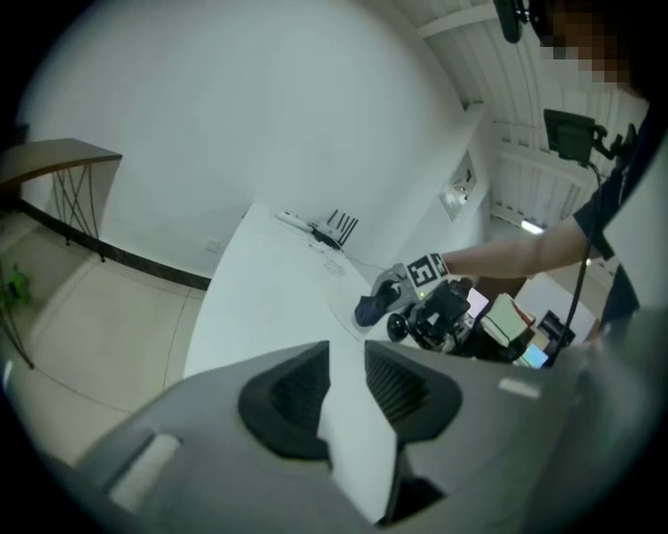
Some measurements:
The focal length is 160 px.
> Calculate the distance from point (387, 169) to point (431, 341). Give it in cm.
Around 214.8 cm.
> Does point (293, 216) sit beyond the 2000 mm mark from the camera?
No
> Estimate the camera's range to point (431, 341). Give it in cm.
Roughly 185.6 cm from the viewpoint.
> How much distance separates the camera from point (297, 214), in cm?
Roughly 102.2 cm.
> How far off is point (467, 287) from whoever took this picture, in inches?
The camera is 65.3 in from point (467, 287).
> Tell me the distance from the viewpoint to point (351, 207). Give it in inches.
45.2 in or so.
